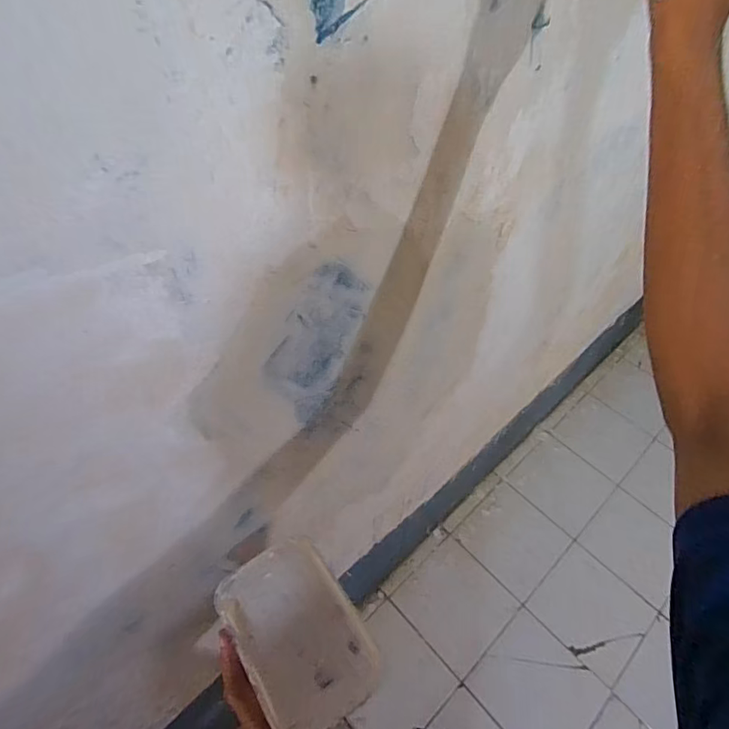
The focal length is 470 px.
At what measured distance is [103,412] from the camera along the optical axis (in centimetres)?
30.7

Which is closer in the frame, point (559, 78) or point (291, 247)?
point (291, 247)

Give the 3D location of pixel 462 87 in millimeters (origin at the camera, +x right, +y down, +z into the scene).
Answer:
(79, -222, 375)

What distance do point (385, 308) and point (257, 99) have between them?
26.5 centimetres

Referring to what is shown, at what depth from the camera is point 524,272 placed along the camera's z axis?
2.383 feet

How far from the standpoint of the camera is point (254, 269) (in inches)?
13.18

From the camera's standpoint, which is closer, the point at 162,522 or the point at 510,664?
the point at 162,522

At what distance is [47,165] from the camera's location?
0.211 meters

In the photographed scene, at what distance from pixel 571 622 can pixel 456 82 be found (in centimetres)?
165.8

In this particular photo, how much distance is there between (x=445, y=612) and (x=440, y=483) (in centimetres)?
59.6

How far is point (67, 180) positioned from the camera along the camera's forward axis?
0.219 m

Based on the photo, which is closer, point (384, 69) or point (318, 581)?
point (384, 69)

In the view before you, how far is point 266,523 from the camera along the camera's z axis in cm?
60.1

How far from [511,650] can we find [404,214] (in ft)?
5.010

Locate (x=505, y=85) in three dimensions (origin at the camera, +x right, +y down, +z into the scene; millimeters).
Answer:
(125, -246, 412)

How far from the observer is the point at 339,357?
1.608 ft

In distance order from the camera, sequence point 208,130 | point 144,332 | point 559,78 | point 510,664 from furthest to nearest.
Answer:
point 510,664 > point 559,78 > point 144,332 > point 208,130

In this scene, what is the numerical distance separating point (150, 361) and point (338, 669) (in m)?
0.398

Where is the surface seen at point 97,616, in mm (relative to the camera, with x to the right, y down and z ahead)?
(-260, 245, 455)

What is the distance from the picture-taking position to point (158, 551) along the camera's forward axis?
0.466 metres

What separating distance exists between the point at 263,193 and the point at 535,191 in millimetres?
422

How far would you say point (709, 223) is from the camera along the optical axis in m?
0.299

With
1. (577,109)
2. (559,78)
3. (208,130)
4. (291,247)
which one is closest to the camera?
(208,130)
